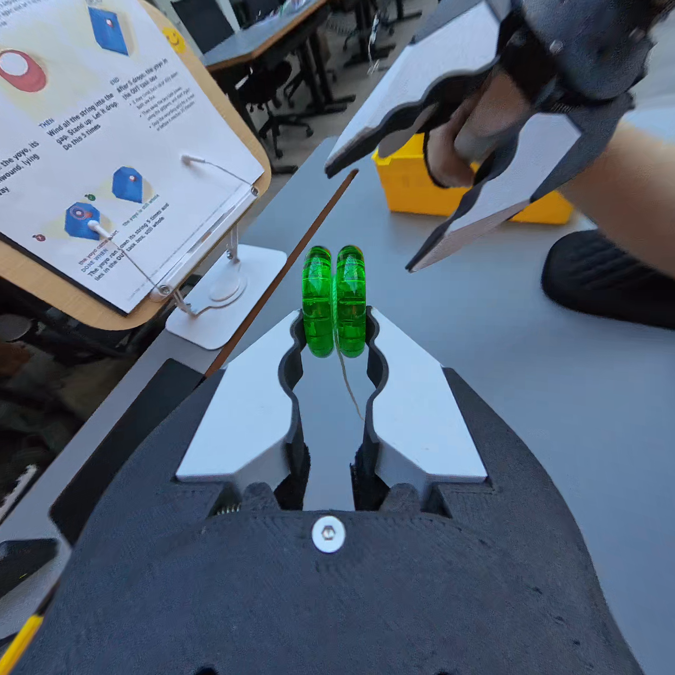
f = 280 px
(1) Give me the direct distance from the yellow box near (x=412, y=190) to the thin brown strip near (x=290, y=261).
Solution: Close to 238 mm.
(2) Give me the direct distance from the spot at pixel (x=31, y=608) to the yoyo near (x=334, y=303).
Solution: Close to 522 mm.
(3) Give me the direct distance from the printed instruction sheet near (x=120, y=146) to the grey bench near (x=493, y=365).
Solution: Close to 484 mm.
(4) Give me the direct distance from the spot at pixel (x=48, y=369) to the spot at pixel (x=40, y=596).
Solution: Close to 2174 mm.
(5) Give me the direct distance from the spot at pixel (x=431, y=0) to the spot at pixel (x=495, y=70).
Solution: Close to 6064 mm.
(6) Give me the direct distance from the spot at pixel (x=17, y=498) to the spot at pixel (x=439, y=61).
Solution: Close to 2115 mm.
